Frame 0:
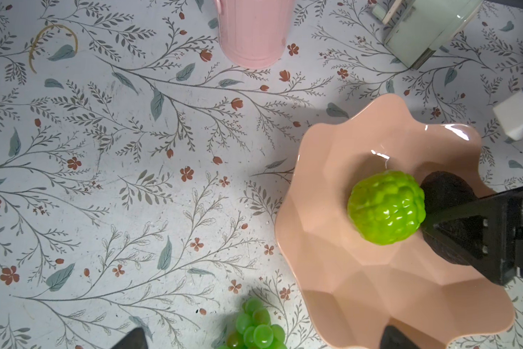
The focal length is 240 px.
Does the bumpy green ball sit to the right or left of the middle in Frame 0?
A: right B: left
A
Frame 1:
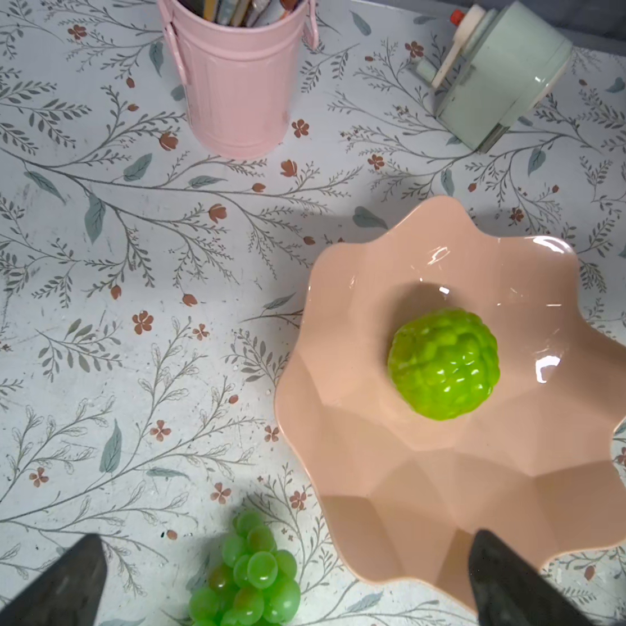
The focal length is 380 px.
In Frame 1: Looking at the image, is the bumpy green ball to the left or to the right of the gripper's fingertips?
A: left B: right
B
